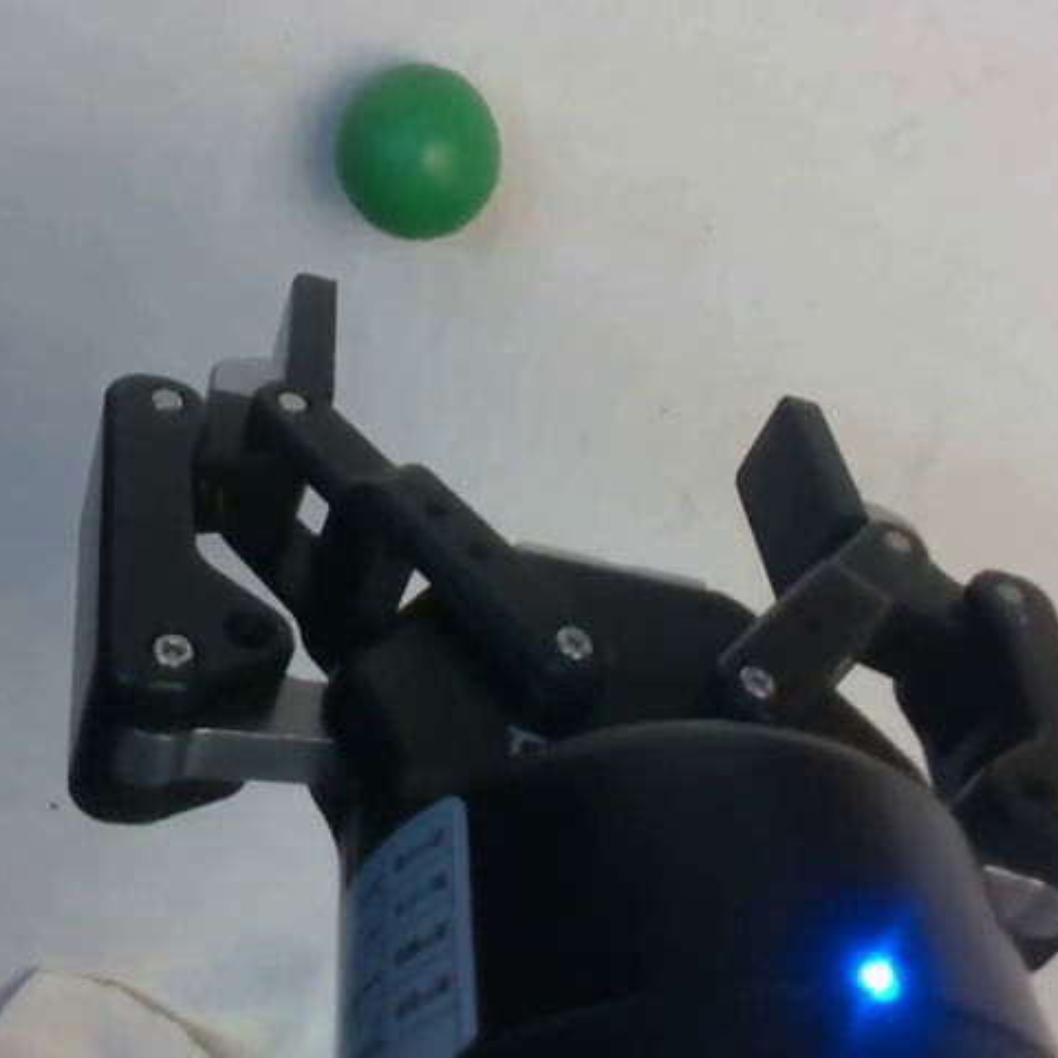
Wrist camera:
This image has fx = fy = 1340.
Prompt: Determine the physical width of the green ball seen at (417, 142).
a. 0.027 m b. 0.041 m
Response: b

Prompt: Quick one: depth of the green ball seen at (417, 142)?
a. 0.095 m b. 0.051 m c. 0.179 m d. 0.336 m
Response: d

